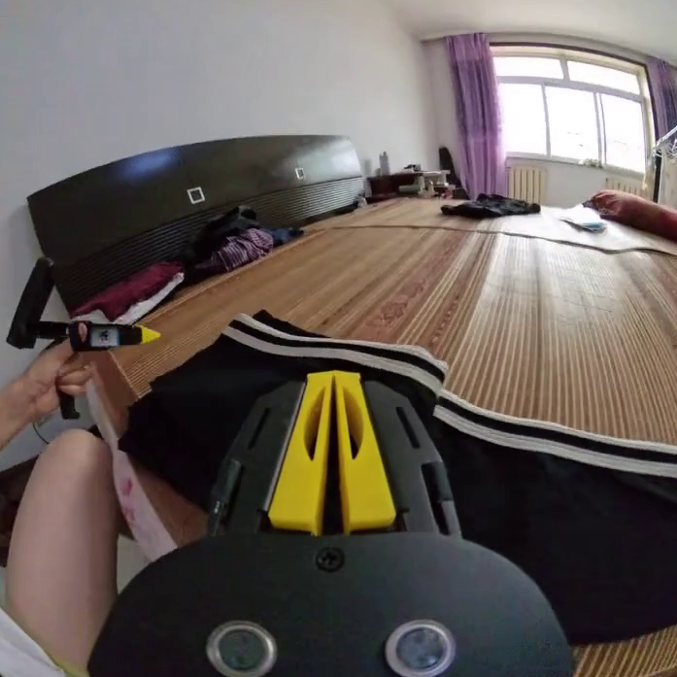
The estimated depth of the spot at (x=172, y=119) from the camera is 0.956 metres.
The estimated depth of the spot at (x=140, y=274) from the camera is 0.798 metres.
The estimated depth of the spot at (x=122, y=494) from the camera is 0.282 metres.
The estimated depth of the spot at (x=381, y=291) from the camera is 0.613 metres.
